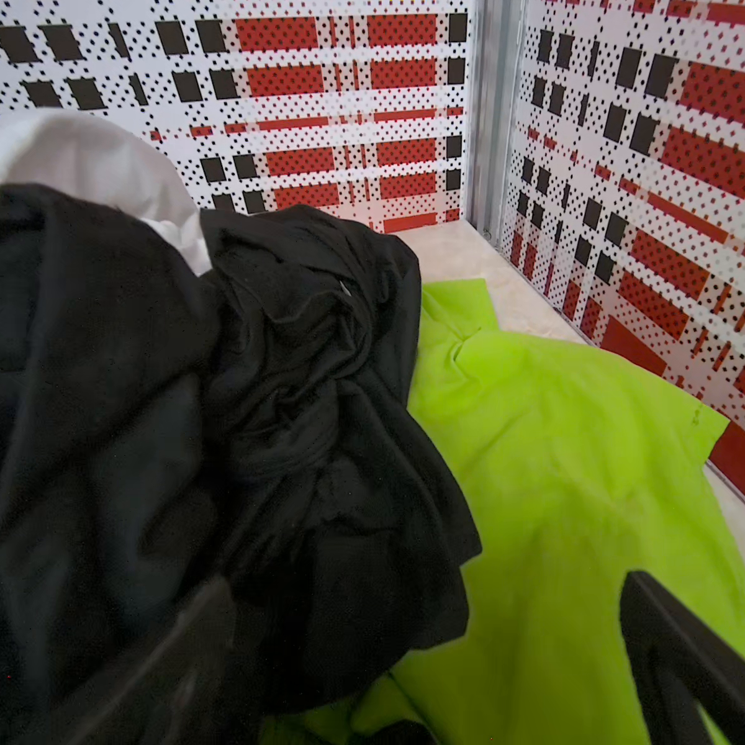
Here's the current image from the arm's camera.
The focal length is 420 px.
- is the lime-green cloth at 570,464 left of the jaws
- no
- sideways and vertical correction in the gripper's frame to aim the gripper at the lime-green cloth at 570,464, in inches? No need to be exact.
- 3 inches right, 2 inches down
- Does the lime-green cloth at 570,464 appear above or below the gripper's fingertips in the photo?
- above
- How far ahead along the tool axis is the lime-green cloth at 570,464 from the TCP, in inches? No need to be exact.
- 4 inches
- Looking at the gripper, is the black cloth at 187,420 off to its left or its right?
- left
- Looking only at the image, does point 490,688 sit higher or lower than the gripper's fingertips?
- lower
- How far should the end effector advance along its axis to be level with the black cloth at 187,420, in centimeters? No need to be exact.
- 4 centimeters
